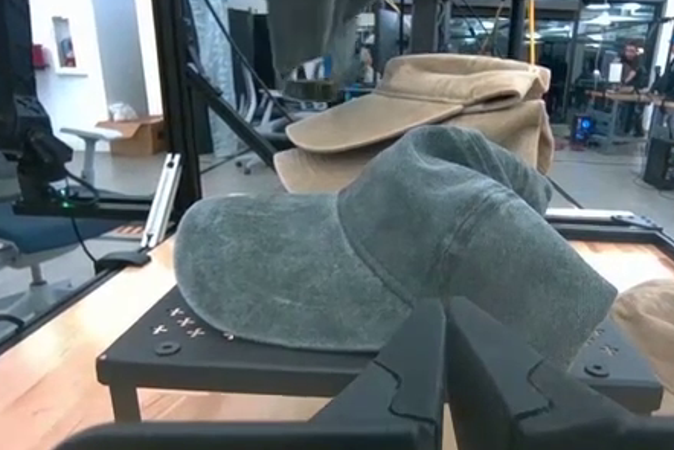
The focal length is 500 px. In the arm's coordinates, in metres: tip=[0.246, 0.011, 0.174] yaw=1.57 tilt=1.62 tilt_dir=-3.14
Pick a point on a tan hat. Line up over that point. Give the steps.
Tan hat: pixel (427, 95)
Spot straight below the gripper: below the image
Gap right in the image ≈ 0.006 m
Gap up in the image ≈ 0.256 m
Image right, in the arm's axes = (cos(yaw), sin(yaw)) = (cos(1.57), sin(1.57)) = (0.001, 1.000)
Image up, in the arm's axes = (-sin(yaw), cos(yaw)) = (-1.000, 0.001)
Move = gap right × image right + gap up × image up = 0.006 × (0.001, 1.000) + 0.256 × (-1.000, 0.001) = (-0.256, 0.006) m
Goal = tip + move = (0.246, 0.011) + (-0.256, 0.006) = (-0.010, 0.017) m
Length of the move = √((-0.256)² + 0.006²) = 0.256 m
Already lined up (within 0.02 m)? 0.256 ≥ 0.02, so no
